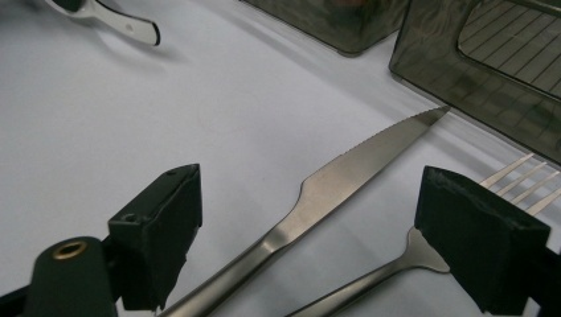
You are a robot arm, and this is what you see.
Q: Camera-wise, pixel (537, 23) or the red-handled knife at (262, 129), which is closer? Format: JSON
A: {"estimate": null}
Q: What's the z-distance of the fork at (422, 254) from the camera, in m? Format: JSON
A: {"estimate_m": 0.118}
